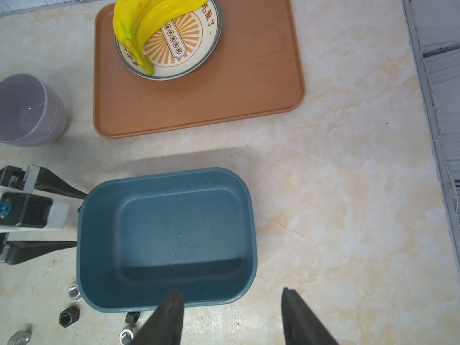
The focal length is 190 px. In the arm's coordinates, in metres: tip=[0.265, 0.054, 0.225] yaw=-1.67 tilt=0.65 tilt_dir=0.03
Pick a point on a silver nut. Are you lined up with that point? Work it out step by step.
Silver nut: pixel (128, 333)
Where the gripper would land if lowered vertically: (247, 245)
Gap right in the image ≈ -0.188 m
Gap up in the image ≈ -0.130 m
Image right, in the arm's axes = (cos(yaw), sin(yaw)) = (cos(-1.67), sin(-1.67)) = (-0.099, -0.995)
Image up, in the arm's axes = (-sin(yaw), cos(yaw)) = (0.995, -0.099)
Move = gap right × image right + gap up × image up = -0.188 × (-0.099, -0.995) + (-0.130) × (0.995, -0.099) = (-0.111, 0.200) m
Target = tip + move = (0.265, 0.054) + (-0.111, 0.200) = (0.154, 0.254) m
Length of the move = √((-0.111)² + 0.200²) = 0.229 m
Lined up (within 0.02 m)? 0.229 ≥ 0.02, so no
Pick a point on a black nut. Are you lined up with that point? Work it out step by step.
Black nut: pixel (69, 315)
Where the gripper would land if lowered vertically: (247, 245)
Gap right in the image ≈ -0.290 m
Gap up in the image ≈ -0.108 m
Image right, in the arm's axes = (cos(yaw), sin(yaw)) = (cos(-1.67), sin(-1.67)) = (-0.099, -0.995)
Image up, in the arm's axes = (-sin(yaw), cos(yaw)) = (0.995, -0.099)
Move = gap right × image right + gap up × image up = -0.290 × (-0.099, -0.995) + (-0.108) × (0.995, -0.099) = (-0.079, 0.299) m
Target = tip + move = (0.265, 0.054) + (-0.079, 0.299) = (0.186, 0.353) m
Length of the move = √((-0.079)² + 0.299²) = 0.309 m
Lined up (within 0.02 m)? 0.309 ≥ 0.02, so no
